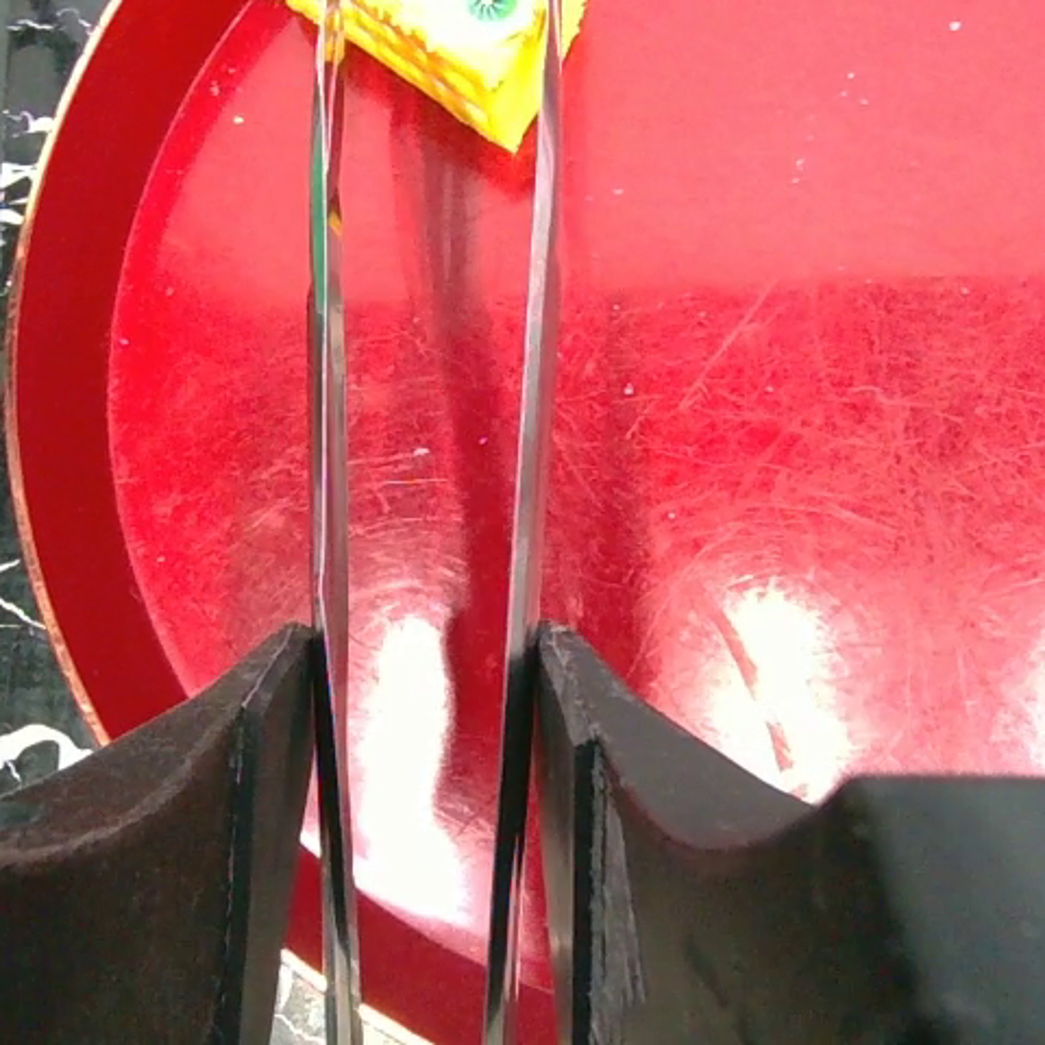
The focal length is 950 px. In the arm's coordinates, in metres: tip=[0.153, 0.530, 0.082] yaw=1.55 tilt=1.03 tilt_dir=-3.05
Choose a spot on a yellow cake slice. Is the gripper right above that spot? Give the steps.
Yellow cake slice: pixel (460, 44)
Going straight down, the gripper lands at: (476, 650)
Offset right in the picture: about 0.004 m
Offset up in the picture: about 0.116 m
Picture right, in the arm's axes = (cos(yaw), sin(yaw)) = (cos(1.55), sin(1.55)) = (0.021, 1.000)
Picture up, in the arm's axes = (-sin(yaw), cos(yaw)) = (-1.000, 0.021)
Move = offset right * picture right + offset up * picture up = 0.004 * (0.021, 1.000) + 0.116 * (-1.000, 0.021) = (-0.116, 0.006) m
Goal = tip + move = (0.153, 0.530) + (-0.116, 0.006) = (0.037, 0.536) m
Distance to move = sqrt((-0.116)^2 + 0.006^2) = 0.116 m
Lined up (within 0.02 m)? 0.116 >= 0.02, so no
